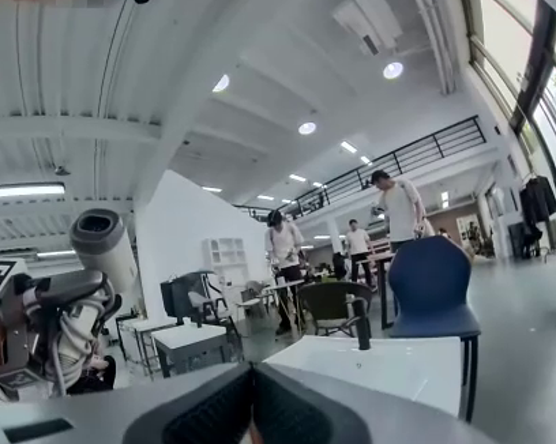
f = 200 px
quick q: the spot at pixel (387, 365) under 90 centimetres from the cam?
Yep

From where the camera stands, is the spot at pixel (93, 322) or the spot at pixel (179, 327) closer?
The spot at pixel (93, 322)

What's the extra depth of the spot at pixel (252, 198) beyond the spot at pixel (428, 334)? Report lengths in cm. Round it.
About 820 centimetres

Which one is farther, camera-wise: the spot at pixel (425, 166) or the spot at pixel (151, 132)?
The spot at pixel (425, 166)

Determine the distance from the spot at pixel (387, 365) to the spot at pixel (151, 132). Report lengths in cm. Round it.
About 263 centimetres

